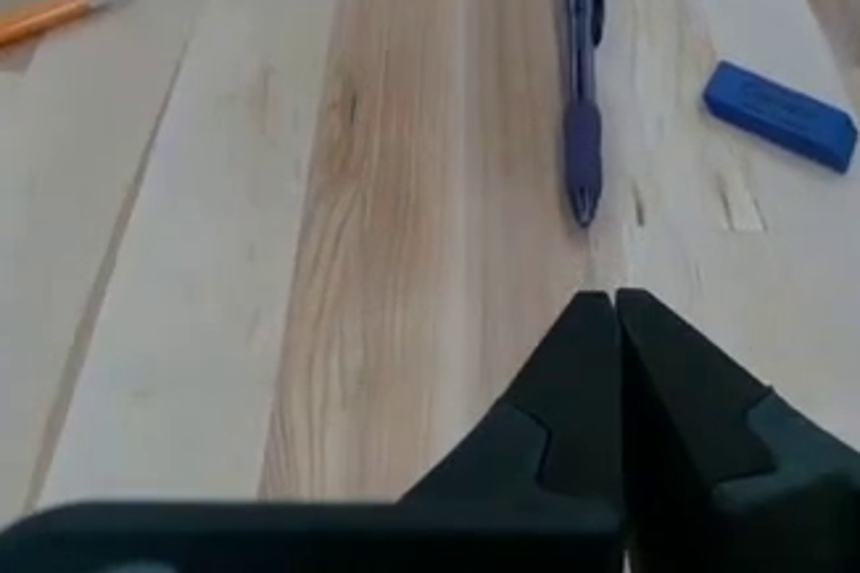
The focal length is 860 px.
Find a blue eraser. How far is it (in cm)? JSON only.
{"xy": [768, 109], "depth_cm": 27.7}
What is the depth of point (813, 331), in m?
0.229
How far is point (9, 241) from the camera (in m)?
0.216
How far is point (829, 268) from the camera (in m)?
0.244
